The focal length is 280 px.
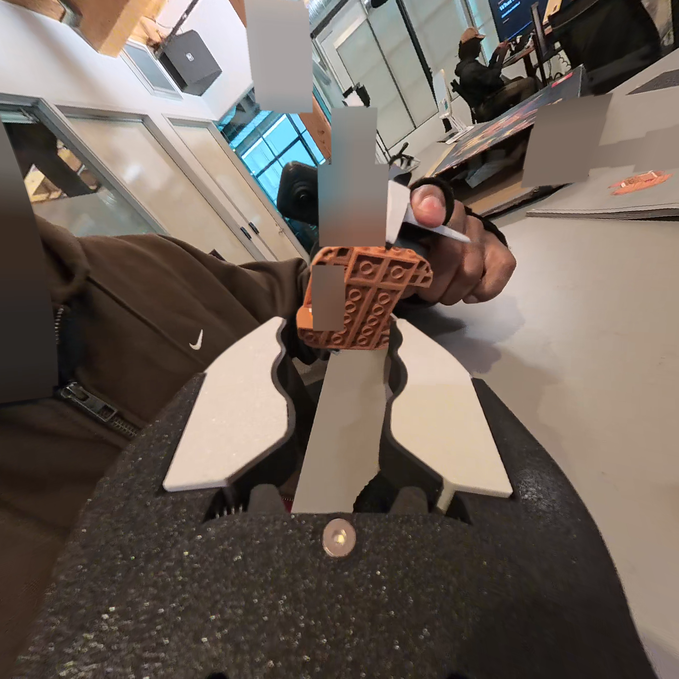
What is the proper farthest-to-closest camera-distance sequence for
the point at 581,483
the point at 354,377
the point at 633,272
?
the point at 354,377 > the point at 633,272 > the point at 581,483

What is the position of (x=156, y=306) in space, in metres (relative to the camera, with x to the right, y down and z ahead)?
(-0.187, -0.034, 0.291)

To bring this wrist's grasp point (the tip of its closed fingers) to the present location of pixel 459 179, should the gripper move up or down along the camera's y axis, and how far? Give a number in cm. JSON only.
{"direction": "up", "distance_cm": 33.9}

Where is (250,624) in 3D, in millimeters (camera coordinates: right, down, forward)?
(-13, 40, 41)

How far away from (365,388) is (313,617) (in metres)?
0.27

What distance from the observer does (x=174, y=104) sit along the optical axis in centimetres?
307.4

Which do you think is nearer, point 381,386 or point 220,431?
point 220,431

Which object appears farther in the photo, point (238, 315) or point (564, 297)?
point (238, 315)

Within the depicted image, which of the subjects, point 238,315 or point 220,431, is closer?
point 220,431

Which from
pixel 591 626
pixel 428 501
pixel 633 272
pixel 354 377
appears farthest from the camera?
pixel 354 377

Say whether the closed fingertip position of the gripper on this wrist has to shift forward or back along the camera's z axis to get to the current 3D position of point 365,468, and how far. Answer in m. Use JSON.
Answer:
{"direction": "forward", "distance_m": 0.085}

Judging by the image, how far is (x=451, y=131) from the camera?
2166mm

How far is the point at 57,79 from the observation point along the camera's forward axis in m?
1.98

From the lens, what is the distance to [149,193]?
7.768 feet

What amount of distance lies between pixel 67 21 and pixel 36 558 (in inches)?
151.96

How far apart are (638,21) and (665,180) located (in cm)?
208.8

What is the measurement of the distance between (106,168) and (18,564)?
269.8cm

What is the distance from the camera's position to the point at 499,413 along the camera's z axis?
8.0 cm

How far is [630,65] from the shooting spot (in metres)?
1.51

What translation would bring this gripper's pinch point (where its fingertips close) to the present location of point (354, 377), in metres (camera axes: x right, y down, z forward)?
(0.018, 0.053, 0.192)

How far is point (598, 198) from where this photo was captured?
307 millimetres

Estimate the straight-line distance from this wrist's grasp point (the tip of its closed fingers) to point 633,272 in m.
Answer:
0.24

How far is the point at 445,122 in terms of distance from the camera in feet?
7.60

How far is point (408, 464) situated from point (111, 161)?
121.93 inches

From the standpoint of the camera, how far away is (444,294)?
217 millimetres

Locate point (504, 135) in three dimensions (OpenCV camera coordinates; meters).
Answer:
(0.262, -0.323, 0.452)

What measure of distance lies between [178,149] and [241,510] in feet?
11.97
